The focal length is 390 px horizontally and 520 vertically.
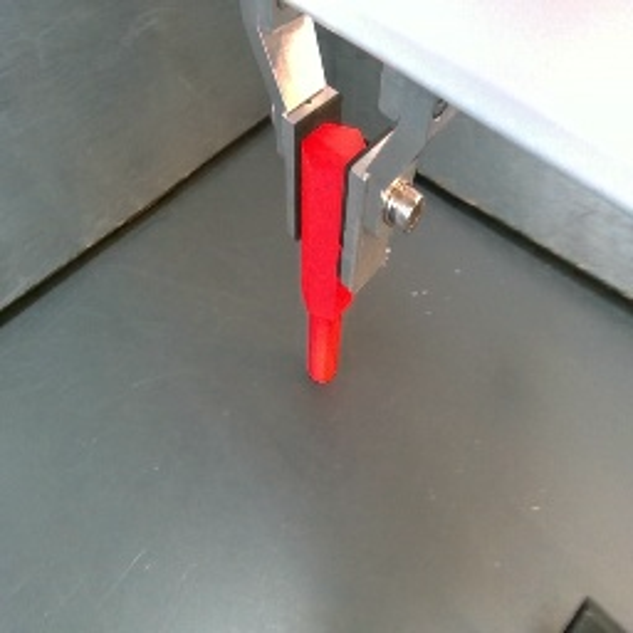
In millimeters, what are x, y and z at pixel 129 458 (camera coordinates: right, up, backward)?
(-84, -49, -181)

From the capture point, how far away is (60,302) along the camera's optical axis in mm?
229

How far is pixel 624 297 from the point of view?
222 mm

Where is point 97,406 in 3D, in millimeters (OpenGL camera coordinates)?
(-107, -33, -195)

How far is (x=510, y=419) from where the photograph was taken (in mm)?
187

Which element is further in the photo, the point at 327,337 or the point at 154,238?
the point at 154,238

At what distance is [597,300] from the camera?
222 millimetres

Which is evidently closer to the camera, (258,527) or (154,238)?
(258,527)

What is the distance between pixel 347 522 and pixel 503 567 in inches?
2.51

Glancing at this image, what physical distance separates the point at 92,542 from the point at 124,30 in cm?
23.5

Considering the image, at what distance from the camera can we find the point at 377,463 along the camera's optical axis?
178mm

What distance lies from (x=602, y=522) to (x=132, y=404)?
0.718ft

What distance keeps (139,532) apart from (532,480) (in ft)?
0.570

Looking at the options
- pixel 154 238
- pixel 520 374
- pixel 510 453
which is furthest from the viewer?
pixel 154 238

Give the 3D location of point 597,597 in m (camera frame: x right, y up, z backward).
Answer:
(0.112, -0.081, -0.150)

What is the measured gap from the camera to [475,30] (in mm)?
64

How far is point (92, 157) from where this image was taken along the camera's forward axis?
243 millimetres

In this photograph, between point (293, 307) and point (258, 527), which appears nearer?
point (258, 527)

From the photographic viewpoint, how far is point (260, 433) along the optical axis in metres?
0.186

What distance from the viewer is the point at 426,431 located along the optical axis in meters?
0.185

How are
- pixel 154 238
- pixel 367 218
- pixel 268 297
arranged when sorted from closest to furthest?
pixel 367 218, pixel 268 297, pixel 154 238

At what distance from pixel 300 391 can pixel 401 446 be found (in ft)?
0.175

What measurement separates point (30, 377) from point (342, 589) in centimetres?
17.9
